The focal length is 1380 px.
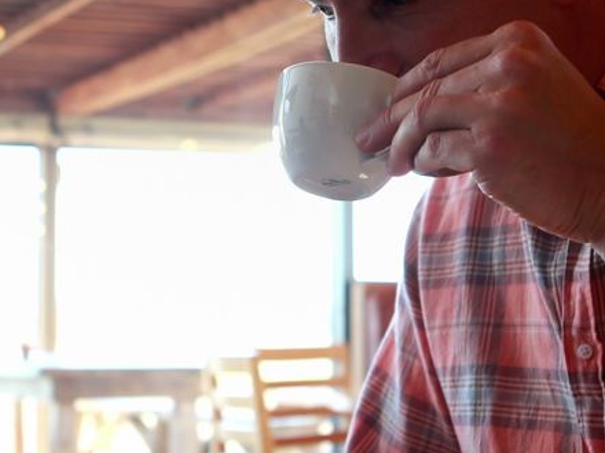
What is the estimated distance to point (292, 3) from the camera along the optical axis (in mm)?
3801

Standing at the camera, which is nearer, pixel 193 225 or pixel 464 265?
pixel 464 265

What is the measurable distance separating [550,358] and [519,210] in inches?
15.5

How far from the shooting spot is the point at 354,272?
4292 mm

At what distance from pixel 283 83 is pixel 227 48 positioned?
2940 mm

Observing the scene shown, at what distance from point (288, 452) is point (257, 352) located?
0.72 metres

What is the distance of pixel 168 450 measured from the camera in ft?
13.0

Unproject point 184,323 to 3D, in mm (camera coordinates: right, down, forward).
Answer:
(-334, 275, 3936)

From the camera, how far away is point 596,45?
3.76 ft

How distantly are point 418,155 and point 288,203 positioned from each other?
3285 millimetres

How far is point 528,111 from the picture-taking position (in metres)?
0.74

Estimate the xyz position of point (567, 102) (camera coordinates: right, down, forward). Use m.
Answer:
(0.14, -0.07, 0.74)

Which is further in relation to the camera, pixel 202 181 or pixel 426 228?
pixel 202 181

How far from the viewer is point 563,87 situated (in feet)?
2.45

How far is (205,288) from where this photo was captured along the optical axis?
3942 millimetres

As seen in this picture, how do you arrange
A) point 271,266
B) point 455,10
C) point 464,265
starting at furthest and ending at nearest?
point 271,266 → point 464,265 → point 455,10

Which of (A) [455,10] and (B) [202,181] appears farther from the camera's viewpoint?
(B) [202,181]

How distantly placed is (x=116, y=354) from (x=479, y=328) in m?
2.71

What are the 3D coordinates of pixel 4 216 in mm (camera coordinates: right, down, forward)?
(-747, -26, 3463)

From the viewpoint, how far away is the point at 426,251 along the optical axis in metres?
1.30

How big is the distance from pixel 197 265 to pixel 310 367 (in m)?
0.68

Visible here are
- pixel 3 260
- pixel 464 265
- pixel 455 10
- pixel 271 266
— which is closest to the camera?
pixel 455 10

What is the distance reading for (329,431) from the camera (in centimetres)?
440
